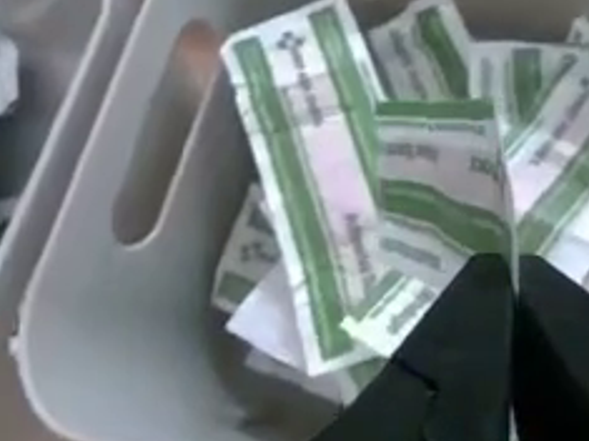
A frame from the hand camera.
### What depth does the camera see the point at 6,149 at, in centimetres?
28

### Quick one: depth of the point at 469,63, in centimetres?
19

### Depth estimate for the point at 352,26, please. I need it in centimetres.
20

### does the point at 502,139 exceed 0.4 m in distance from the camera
No.

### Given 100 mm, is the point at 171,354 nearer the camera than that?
No.

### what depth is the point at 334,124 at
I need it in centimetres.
19

